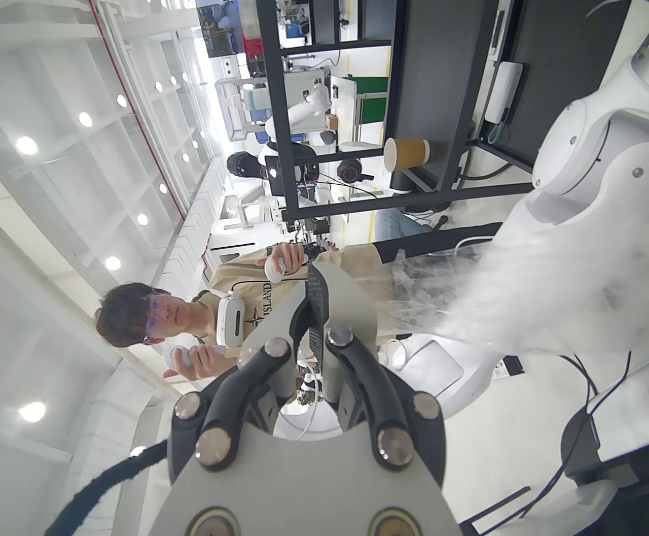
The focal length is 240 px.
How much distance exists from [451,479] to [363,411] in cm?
182.7

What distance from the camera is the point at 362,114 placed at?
1.506 m

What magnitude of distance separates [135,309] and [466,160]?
159.3 cm

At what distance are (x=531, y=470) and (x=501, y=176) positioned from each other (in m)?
1.290

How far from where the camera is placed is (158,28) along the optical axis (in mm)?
3087

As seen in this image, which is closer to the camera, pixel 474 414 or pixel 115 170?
pixel 474 414

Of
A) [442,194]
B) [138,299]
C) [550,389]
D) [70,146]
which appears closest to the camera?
[442,194]

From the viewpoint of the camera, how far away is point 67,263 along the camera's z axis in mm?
2252

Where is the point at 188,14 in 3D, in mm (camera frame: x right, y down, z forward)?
(-1853, -3568, 3045)

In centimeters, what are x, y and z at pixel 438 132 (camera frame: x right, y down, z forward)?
(25.2, -29.3, 50.7)

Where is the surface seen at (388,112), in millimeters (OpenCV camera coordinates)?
(197, -459, 694)

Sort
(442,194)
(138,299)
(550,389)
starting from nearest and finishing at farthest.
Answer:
1. (442,194)
2. (138,299)
3. (550,389)

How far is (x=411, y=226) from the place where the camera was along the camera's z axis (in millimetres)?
1540

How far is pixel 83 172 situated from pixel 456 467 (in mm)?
4414

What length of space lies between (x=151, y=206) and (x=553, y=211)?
4628mm

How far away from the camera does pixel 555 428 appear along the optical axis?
0.897 meters

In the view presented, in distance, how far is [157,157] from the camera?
373.2cm

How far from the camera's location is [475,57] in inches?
14.33

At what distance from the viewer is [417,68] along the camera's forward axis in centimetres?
54.2

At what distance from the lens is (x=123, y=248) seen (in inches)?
125.58

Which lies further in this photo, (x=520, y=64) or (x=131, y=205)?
(x=131, y=205)

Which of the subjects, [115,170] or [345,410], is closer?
[345,410]

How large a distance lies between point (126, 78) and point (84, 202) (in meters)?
1.950
